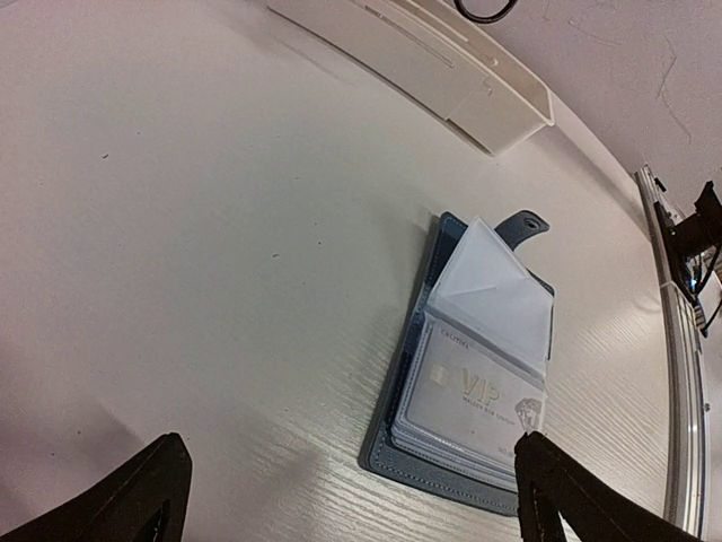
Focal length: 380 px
the surface at 84,383 z-depth:
11.6 cm
estimated depth of the surface at 587,262:
31.9 cm
the surface at 172,33 vs the surface at 32,224 nearer camera:
the surface at 32,224
straight-line distance the surface at 487,131 to the surface at 84,383:
32.7 cm
estimated depth of the surface at 173,191:
16.9 cm
